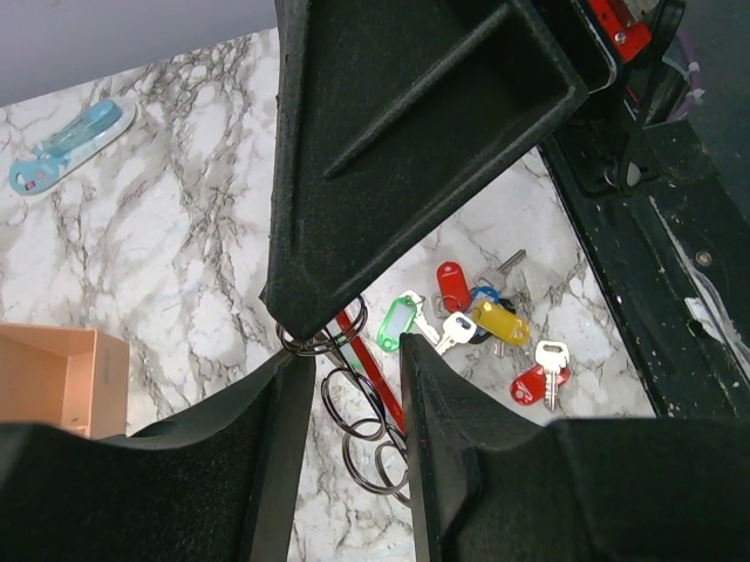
Input: Quick one: fingertip distance to the green tag?
Output: 241 mm
Input: Which way to the yellow key from the tool tip, left or right?
Output: right
Input: How far is it, along the gripper's heading, from the fingertips to the yellow key?
Output: 129 mm
